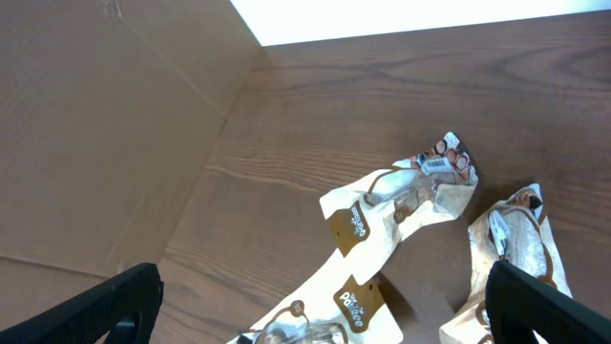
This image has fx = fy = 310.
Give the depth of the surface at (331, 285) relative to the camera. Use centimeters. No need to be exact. Approx. 44 centimeters.
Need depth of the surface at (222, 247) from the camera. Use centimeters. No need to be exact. Approx. 56 centimeters.
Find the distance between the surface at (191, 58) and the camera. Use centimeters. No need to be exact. Approx. 63 centimeters.
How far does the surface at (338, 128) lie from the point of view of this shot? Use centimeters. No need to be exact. Approx. 57 centimeters.
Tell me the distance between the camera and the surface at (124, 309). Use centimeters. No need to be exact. Approx. 8 centimeters.
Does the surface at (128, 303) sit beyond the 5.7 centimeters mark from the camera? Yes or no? Yes.
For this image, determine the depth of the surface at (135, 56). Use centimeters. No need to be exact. Approx. 53 centimeters.
